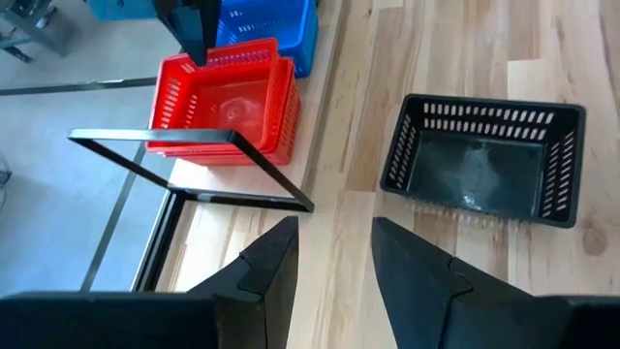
1. Taking the red basket near 235,93 as reference, does the black basket near 485,153 lie to the right or left of it in the picture?
a) right b) left
a
2. With fingers that open to 4.9 cm, is the black basket near 485,153 narrow enough for the gripper to close around it?
a) Yes b) No
b
3. Given that the blue basket near 283,19 won't move, must the black basket near 485,153 go left or right to reach it?
a) left b) right
a
4. Which way, up or down in the image, would the black basket near 485,153 have to slide to end up at the blue basket near 283,19?
a) up b) down
a
5. in the picture, is the blue basket near 283,19 down or up relative to the red basket near 235,93?
a) up b) down
a
